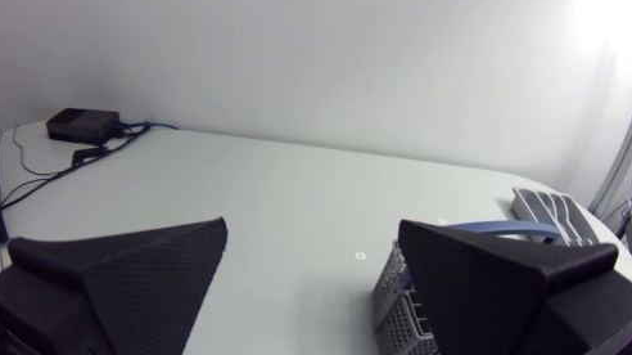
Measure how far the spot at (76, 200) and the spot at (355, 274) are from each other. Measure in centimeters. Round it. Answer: Best guess: 58 cm.
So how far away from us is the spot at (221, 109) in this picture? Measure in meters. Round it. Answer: Maybe 0.75 m.
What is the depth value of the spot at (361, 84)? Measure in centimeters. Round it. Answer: Its depth is about 71 cm.
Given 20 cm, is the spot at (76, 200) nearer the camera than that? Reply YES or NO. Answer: NO
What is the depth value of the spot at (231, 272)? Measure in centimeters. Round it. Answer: Looks like 43 cm.
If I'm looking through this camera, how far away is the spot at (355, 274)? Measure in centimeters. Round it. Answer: The depth is 47 cm.
